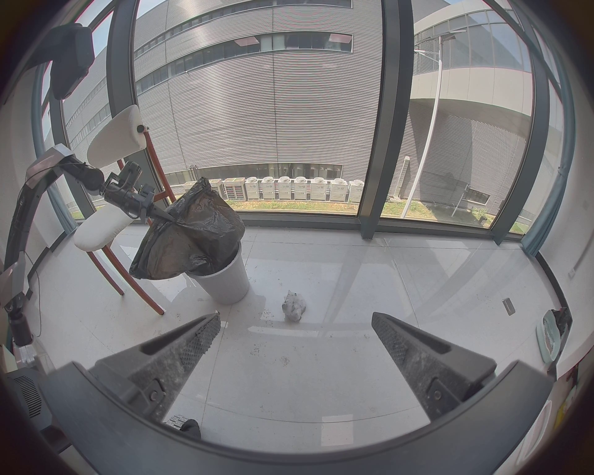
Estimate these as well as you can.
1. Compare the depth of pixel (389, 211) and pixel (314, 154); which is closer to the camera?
Pixel (314, 154).
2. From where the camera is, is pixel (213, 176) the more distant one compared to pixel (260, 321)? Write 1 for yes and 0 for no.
1
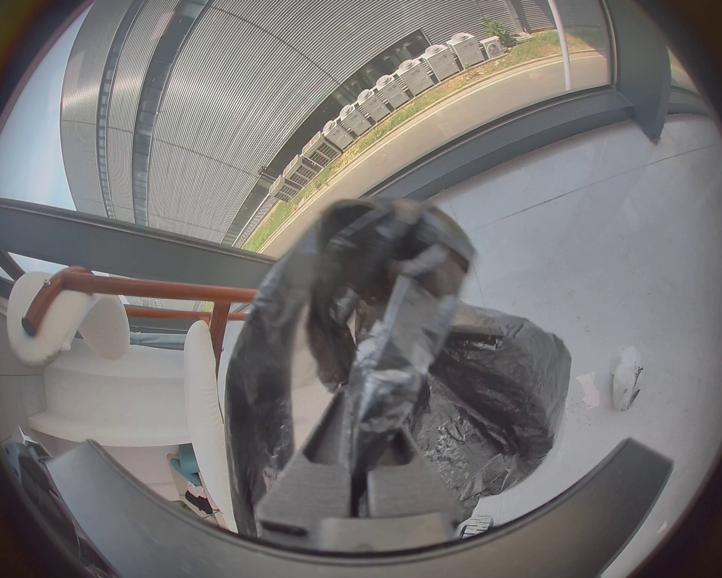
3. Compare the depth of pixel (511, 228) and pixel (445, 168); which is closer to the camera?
Pixel (511, 228).
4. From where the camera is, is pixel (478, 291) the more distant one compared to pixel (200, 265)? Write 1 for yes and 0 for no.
0
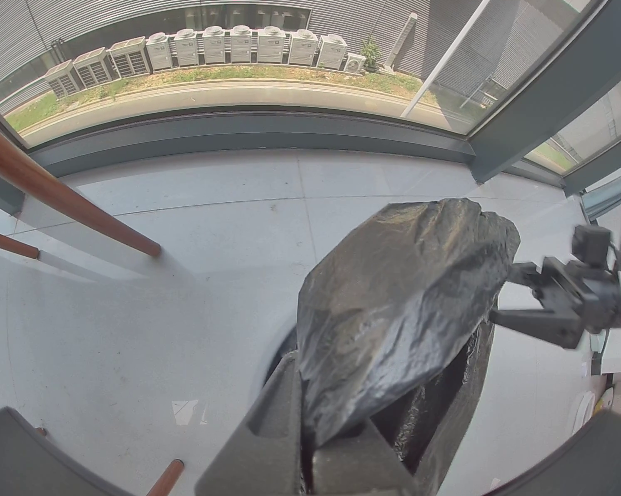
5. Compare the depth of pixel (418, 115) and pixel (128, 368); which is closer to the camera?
Pixel (128, 368).
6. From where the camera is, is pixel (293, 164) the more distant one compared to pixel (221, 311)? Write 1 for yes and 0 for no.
1
